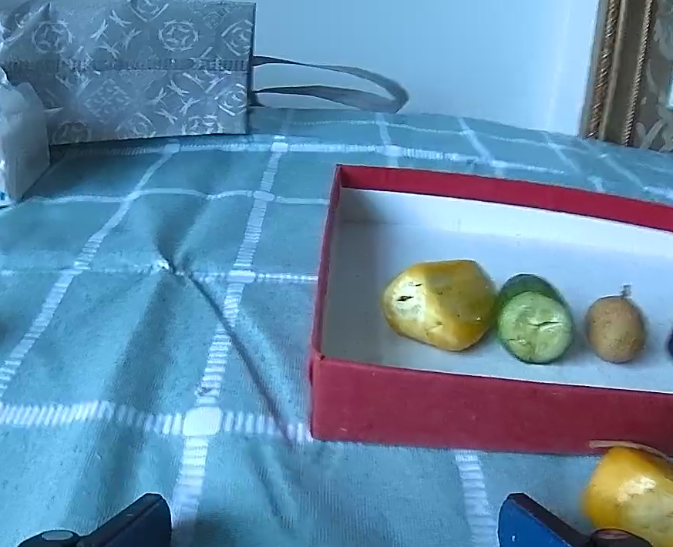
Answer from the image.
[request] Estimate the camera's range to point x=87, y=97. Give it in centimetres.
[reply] Estimated at 44.3 centimetres.
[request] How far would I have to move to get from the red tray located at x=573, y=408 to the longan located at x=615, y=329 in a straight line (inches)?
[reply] It comes to 2.7 inches.
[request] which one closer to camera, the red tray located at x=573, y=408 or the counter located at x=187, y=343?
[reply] The closer one is the red tray.
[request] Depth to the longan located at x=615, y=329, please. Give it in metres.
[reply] Close to 0.221 metres.
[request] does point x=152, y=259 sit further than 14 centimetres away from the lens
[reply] Yes.
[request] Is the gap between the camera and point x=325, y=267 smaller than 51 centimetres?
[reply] Yes.
